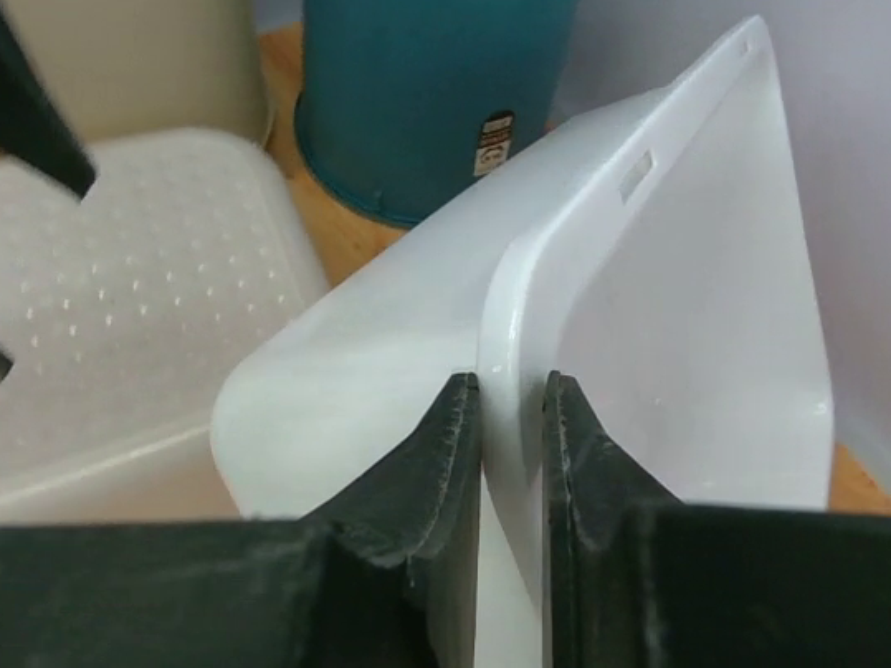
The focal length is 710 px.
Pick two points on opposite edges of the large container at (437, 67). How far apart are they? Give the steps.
Real size ≈ 19.9 cm
Edge pixels: (307, 62), (560, 73)
Apparent size = √((560 - 307)² + (73 - 62)²) = 253 px
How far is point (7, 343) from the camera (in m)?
0.379
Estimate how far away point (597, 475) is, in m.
0.090
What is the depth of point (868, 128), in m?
0.509
